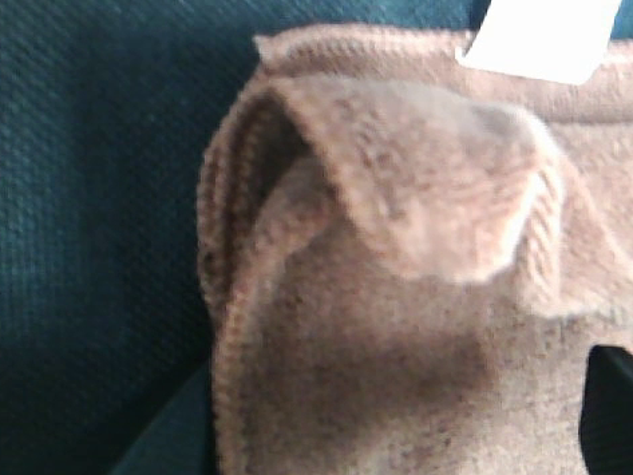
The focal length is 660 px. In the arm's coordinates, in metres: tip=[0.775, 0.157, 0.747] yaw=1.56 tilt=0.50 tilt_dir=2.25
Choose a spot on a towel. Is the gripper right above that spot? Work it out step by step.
Towel: at (463, 317)
Where the gripper would land: (386, 382)
Offset right in the image ≈ 0.018 m
Offset up in the image ≈ 0.012 m
Image right, in the arm's axes = (cos(yaw), sin(yaw)) = (cos(1.56), sin(1.56)) = (0.011, 1.000)
Image up, in the arm's axes = (-sin(yaw), cos(yaw)) = (-1.000, 0.011)
Move = offset right · image right + offset up · image up = 0.018 · (0.011, 1.000) + 0.012 · (-1.000, 0.011) = (-0.012, 0.018) m
New position = tip + move = (0.775, 0.157) + (-0.012, 0.018) = (0.763, 0.175) m
Length of the move = √((-0.012)² + 0.018²) = 0.022 m
Lined up (within 0.02 m)? 0.022 ≥ 0.02, so no
